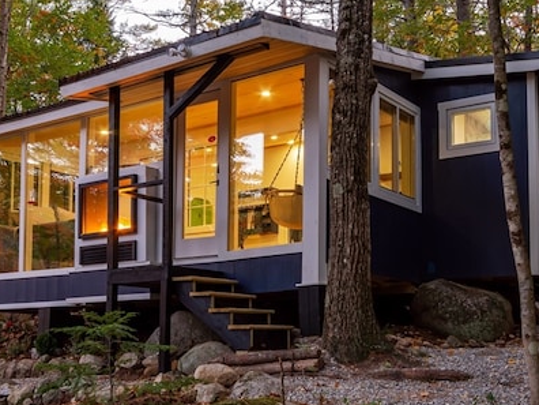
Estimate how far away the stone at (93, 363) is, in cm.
907.8
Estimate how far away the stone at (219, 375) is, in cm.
650.4
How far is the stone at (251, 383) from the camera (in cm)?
594.1
